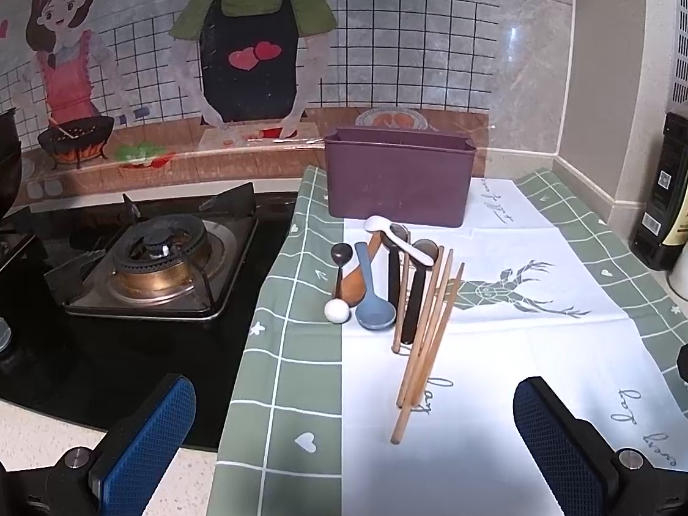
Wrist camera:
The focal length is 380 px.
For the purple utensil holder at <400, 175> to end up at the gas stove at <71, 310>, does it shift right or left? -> left
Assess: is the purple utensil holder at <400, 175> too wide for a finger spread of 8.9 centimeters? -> Yes.
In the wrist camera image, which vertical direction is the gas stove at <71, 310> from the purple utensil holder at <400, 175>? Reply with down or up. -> down
